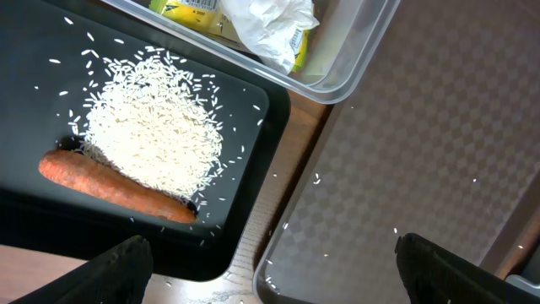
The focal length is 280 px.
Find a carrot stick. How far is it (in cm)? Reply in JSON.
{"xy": [114, 186], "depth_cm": 22.3}
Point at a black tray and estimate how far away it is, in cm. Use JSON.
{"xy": [252, 110], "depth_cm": 24.9}
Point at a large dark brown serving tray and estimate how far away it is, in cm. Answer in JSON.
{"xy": [405, 152], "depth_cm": 29.0}
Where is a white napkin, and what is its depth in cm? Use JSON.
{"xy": [270, 24], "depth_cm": 20.8}
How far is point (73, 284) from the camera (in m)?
0.062
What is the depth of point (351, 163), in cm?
28.1
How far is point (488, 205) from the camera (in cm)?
32.9
